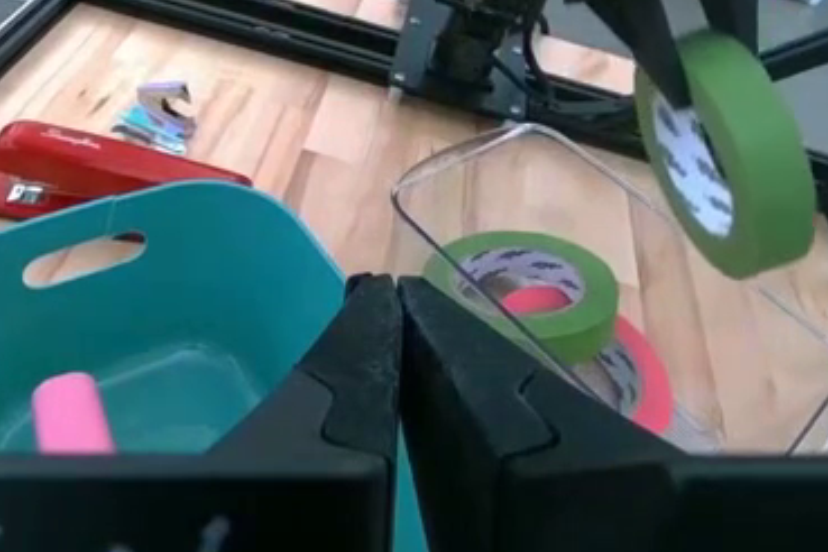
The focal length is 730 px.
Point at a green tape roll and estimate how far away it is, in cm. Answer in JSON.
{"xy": [734, 178], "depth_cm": 30.6}
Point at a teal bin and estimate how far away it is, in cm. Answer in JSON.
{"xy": [189, 324], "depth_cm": 41.1}
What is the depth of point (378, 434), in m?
0.06
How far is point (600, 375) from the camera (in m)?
0.40
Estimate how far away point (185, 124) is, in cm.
57.7
